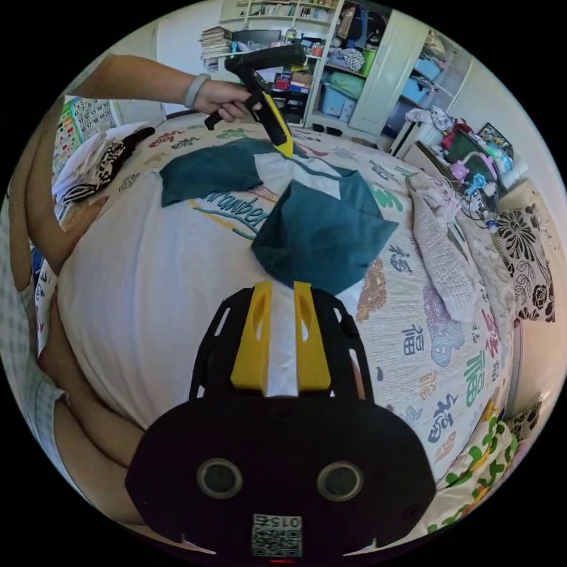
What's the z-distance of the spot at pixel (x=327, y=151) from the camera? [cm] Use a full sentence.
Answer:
From the viewpoint of this photo, the spot at pixel (x=327, y=151) is 38.7 cm away.
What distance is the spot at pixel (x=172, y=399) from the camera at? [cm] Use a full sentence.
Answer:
From the viewpoint of this photo, the spot at pixel (x=172, y=399) is 15.3 cm away.
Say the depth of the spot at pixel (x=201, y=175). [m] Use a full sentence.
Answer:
The range from the camera to the spot at pixel (x=201, y=175) is 0.263 m.
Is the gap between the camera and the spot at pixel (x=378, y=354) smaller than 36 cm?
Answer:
yes
